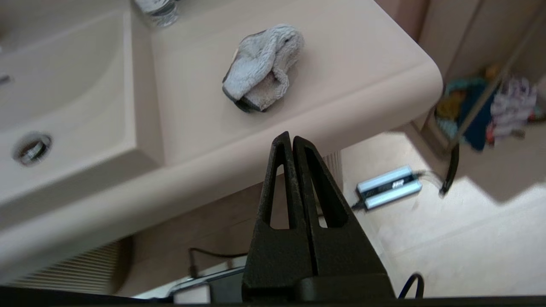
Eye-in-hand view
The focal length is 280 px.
<question>At what distance from the camera does the towel at 257,83 appear?
(1) 136 in (2) 13 in (3) 29 in (4) 62 in</question>
<answer>(2)</answer>
<question>Can you estimate how wide the towel at 257,83 actually is?</question>
<answer>3 in.</answer>
<question>Measure longest side of the towel at 257,83.
(1) 10 in (2) 7 in (3) 5 in</question>
<answer>(3)</answer>
